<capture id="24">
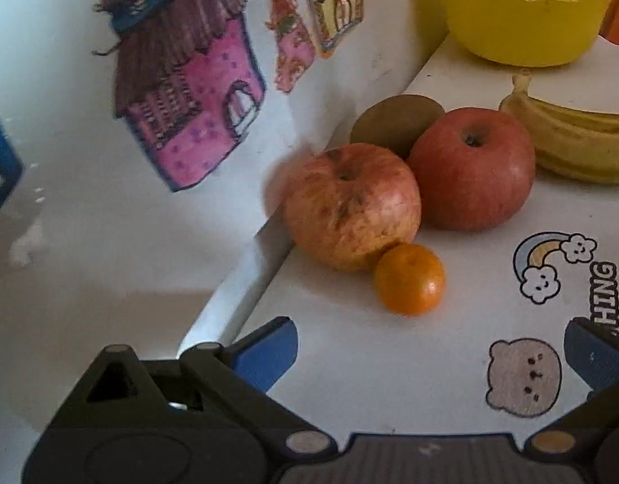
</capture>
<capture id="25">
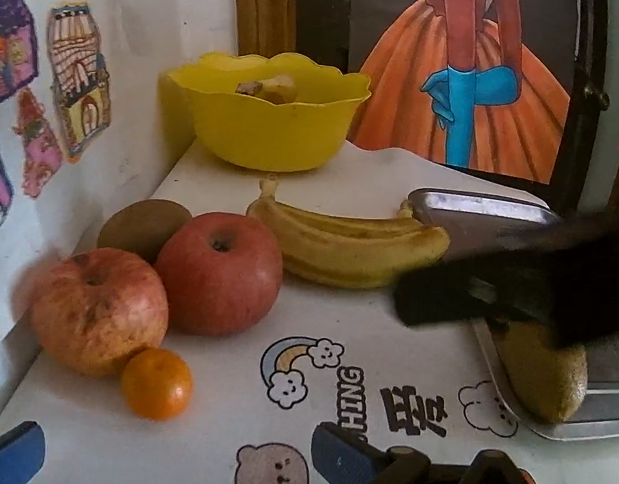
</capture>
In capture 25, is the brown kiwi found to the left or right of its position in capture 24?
left

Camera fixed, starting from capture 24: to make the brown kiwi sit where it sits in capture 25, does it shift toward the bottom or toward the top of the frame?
toward the bottom

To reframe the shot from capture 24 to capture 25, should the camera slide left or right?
right

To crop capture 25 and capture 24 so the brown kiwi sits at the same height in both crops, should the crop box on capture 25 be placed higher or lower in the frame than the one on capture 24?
lower

